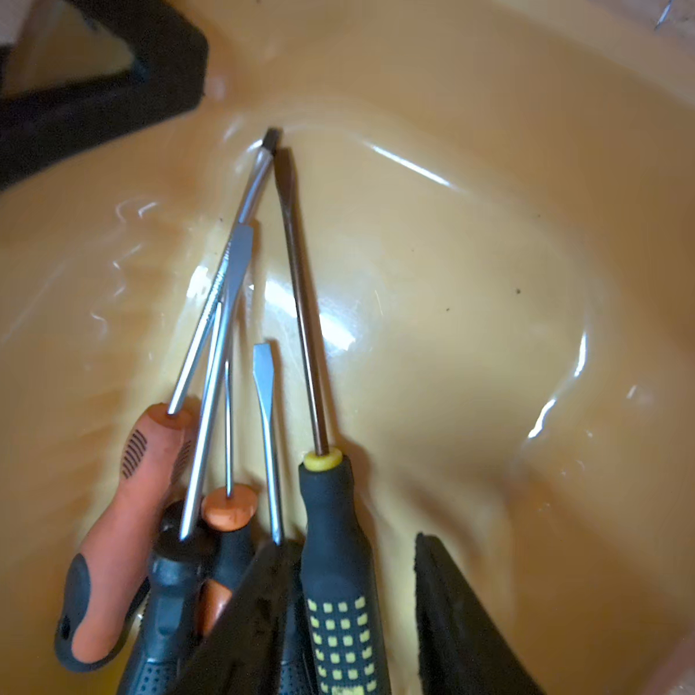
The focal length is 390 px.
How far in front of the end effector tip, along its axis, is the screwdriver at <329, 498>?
about 1.2 inches
